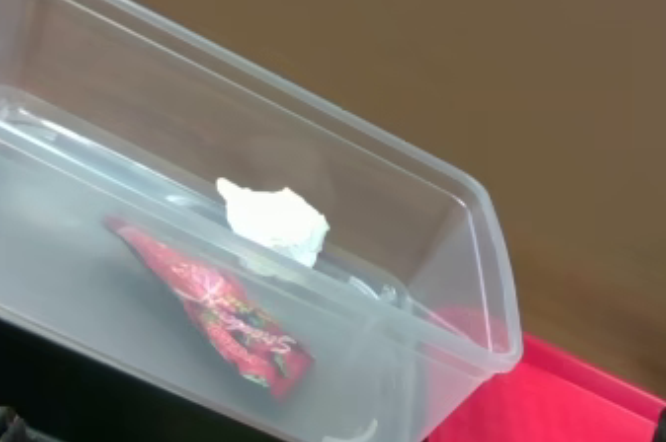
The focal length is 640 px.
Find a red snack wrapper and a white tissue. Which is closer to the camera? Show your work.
Red snack wrapper: at (255, 348), depth ~ 28.2 cm
White tissue: at (273, 220), depth ~ 37.7 cm
Comparison: 28.2 < 37.7
Answer: red snack wrapper
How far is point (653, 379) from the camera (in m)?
0.544
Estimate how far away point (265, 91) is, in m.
0.400
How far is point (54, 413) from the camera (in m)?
0.252
